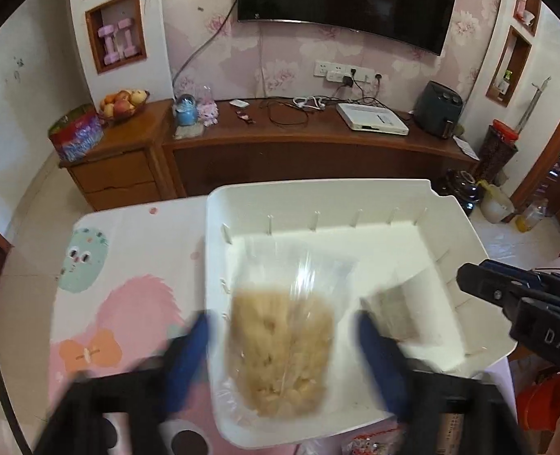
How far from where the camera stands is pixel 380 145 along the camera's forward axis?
3.564ft

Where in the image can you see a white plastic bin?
(323, 189)

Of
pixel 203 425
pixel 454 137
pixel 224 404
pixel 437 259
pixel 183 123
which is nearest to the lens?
pixel 224 404

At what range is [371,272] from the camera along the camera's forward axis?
30.5 centimetres

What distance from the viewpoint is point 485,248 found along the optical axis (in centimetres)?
118.6

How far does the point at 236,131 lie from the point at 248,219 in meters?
0.840

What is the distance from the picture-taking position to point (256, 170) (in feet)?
3.859

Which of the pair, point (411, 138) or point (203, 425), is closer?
point (203, 425)

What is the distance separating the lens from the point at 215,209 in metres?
0.257

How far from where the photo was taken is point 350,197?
300 millimetres

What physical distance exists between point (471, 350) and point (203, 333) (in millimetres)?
327

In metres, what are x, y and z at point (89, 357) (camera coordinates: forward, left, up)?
(0.212, 0.240, -0.154)

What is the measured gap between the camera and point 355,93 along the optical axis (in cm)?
124.6

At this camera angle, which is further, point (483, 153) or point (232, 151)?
point (483, 153)

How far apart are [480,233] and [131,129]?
6.574ft

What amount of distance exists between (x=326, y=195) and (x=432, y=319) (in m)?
0.210

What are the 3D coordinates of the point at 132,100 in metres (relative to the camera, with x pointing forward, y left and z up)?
(0.866, 0.642, 0.576)

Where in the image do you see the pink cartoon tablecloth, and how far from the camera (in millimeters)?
(119, 301), 264 millimeters

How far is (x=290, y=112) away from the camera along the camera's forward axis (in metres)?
1.151
